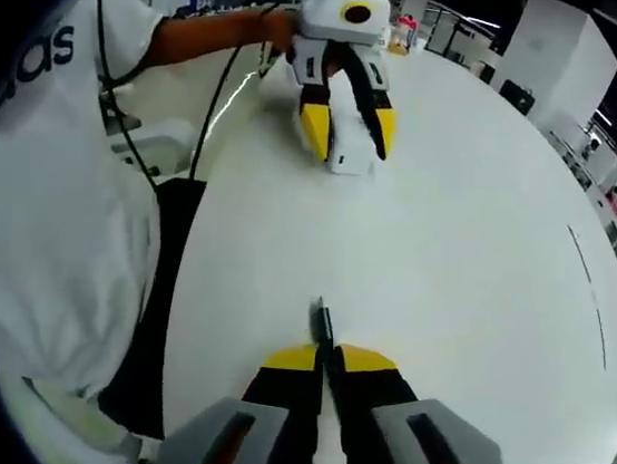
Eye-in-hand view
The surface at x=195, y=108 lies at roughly 155 cm from the camera.
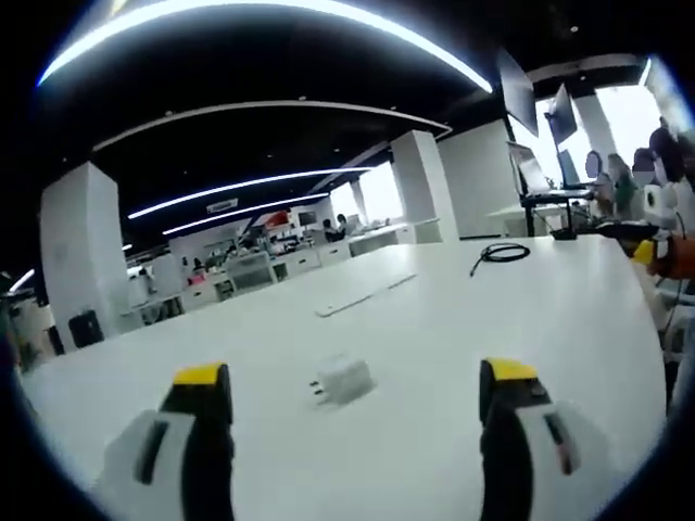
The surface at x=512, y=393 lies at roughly 6 cm from the camera.
